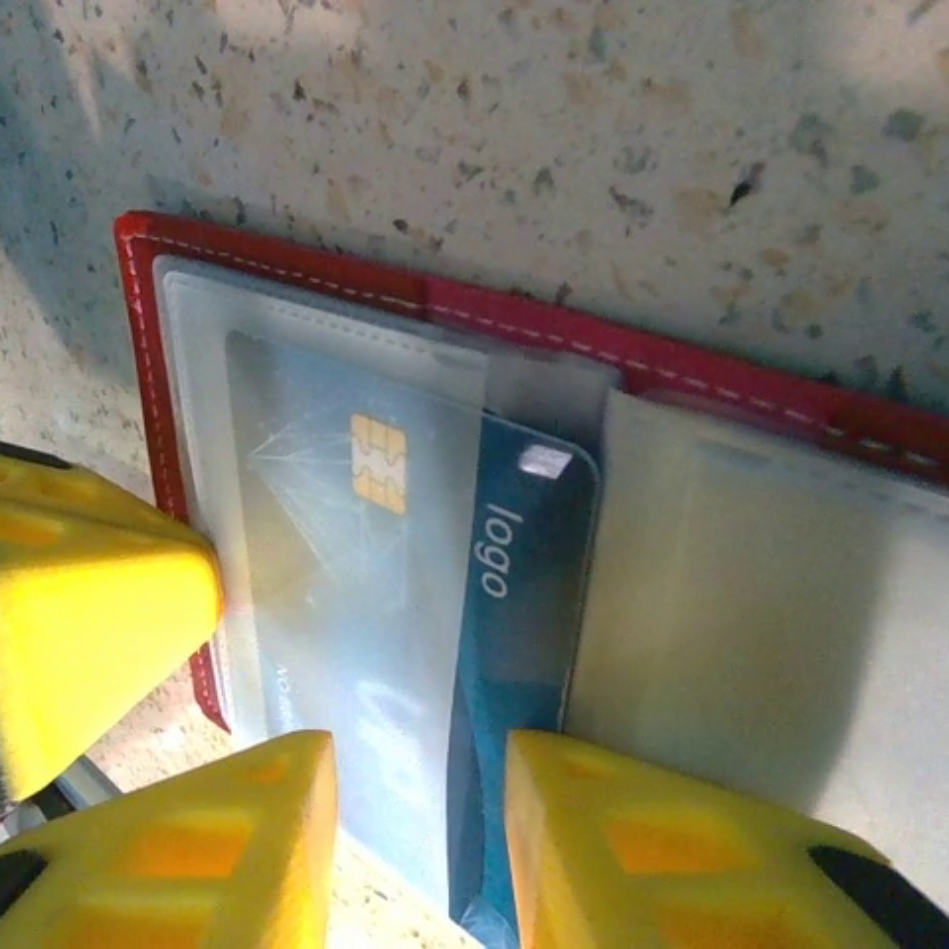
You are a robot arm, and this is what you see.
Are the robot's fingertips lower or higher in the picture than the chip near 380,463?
lower

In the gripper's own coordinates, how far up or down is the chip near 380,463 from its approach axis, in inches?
up 1.3 inches

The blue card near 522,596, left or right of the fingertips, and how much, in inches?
right 0.4 inches

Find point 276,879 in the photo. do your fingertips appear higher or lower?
higher

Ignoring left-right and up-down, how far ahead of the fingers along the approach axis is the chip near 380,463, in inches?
0.6 inches

